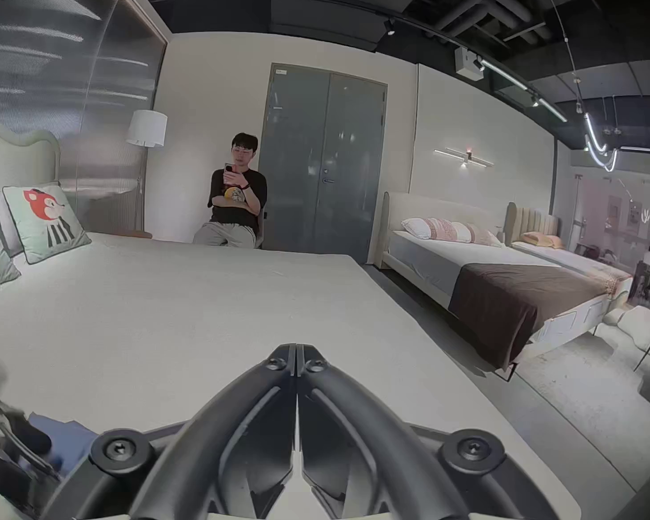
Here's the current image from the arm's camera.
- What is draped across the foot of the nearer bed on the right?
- A dark brown blanket
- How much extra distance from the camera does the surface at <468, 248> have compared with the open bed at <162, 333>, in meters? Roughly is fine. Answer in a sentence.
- The gap is 1.8 m.
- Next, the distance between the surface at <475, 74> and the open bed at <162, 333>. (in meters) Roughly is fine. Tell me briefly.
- Close to 4.4 m.
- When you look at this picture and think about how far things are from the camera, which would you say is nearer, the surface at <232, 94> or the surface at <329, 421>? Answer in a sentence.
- The surface at <329, 421> is nearer.
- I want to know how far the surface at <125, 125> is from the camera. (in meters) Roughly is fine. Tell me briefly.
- Estimated at 1.7 m.
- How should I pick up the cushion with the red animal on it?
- Grip it gently by a corner or edge and lift, since it is soft and will squash.
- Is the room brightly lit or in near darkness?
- Fairly well lit
